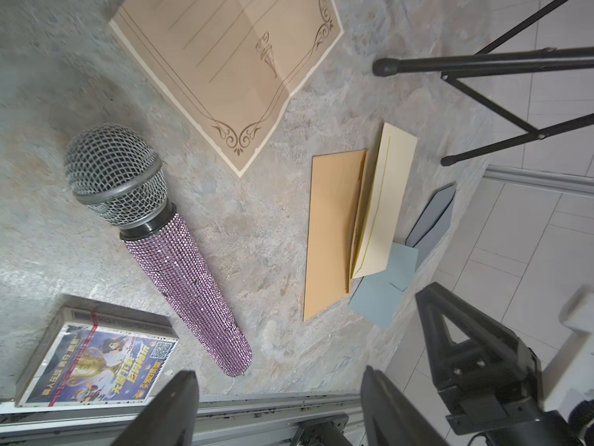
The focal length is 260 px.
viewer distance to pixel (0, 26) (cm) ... 12.0
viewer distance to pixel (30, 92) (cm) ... 13.2
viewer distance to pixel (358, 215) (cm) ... 36.5
